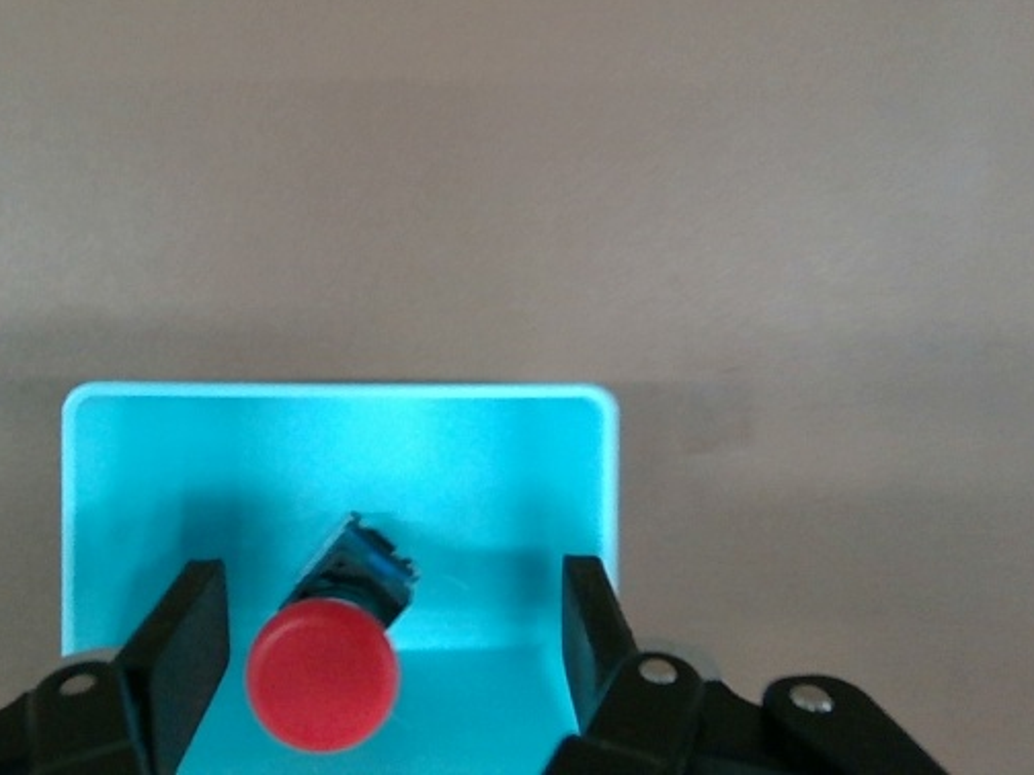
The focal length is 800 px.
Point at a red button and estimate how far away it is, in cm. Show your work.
Pixel: (323, 663)
Opposite edges: (247, 675), (399, 675)
Size in the image = 399 - 247 = 152 px
Actual size: about 3.7 cm
Distance = focal length * actual size / size in the image = 800 * 3.7 / 152 = 19.5 cm
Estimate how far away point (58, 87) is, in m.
0.274
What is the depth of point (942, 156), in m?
0.279
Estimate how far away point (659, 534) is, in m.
0.276
